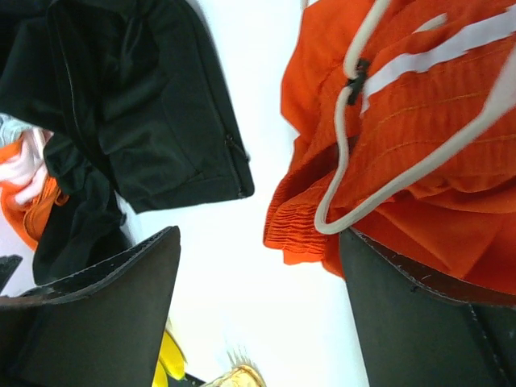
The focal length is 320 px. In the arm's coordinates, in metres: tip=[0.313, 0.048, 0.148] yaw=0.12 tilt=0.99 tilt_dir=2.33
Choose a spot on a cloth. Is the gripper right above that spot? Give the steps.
Cloth: pixel (452, 222)
Where the gripper would land: (373, 197)
Error right in the picture ≈ 0.068 m
Error up in the picture ≈ 0.004 m
Picture right, in the arm's axes = (cos(yaw), sin(yaw)) = (cos(0.12), sin(0.12)) = (0.993, 0.120)
Picture up, in the arm's axes = (-sin(yaw), cos(yaw)) = (-0.120, 0.993)
Move = error right × picture right + error up × picture up = 0.068 × (0.993, 0.120) + 0.004 × (-0.120, 0.993) = (0.067, 0.012) m
Target = tip + move = (0.313, 0.048) + (0.067, 0.012) = (0.380, 0.060) m
Length of the move = √(0.067² + 0.012²) = 0.068 m
Lined up (within 0.02 m)? 0.068 ≥ 0.02, so no
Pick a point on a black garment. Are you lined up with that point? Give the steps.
Black garment: pixel (118, 76)
Where the gripper would land: (373, 197)
Error right in the picture ≈ -0.337 m
Error up in the picture ≈ 0.135 m
Picture right, in the arm's axes = (cos(yaw), sin(yaw)) = (cos(0.12), sin(0.12)) = (0.993, 0.120)
Picture up, in the arm's axes = (-sin(yaw), cos(yaw)) = (-0.120, 0.993)
Move = error right × picture right + error up × picture up = -0.337 × (0.993, 0.120) + 0.135 × (-0.120, 0.993) = (-0.351, 0.094) m
Target = tip + move = (0.313, 0.048) + (-0.351, 0.094) = (-0.038, 0.142) m
Length of the move = √((-0.351)² + 0.094²) = 0.363 m
Lined up (within 0.02 m)? 0.363 ≥ 0.02, so no
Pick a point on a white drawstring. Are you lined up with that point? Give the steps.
White drawstring: pixel (501, 101)
Where the gripper would land: (373, 197)
Error right in the picture ≈ 0.085 m
Error up in the picture ≈ 0.055 m
Picture right, in the arm's axes = (cos(yaw), sin(yaw)) = (cos(0.12), sin(0.12)) = (0.993, 0.120)
Picture up, in the arm's axes = (-sin(yaw), cos(yaw)) = (-0.120, 0.993)
Move = error right × picture right + error up × picture up = 0.085 × (0.993, 0.120) + 0.055 × (-0.120, 0.993) = (0.078, 0.065) m
Target = tip + move = (0.313, 0.048) + (0.078, 0.065) = (0.391, 0.113) m
Length of the move = √(0.078² + 0.065²) = 0.102 m
Lined up (within 0.02 m)? 0.102 ≥ 0.02, so no
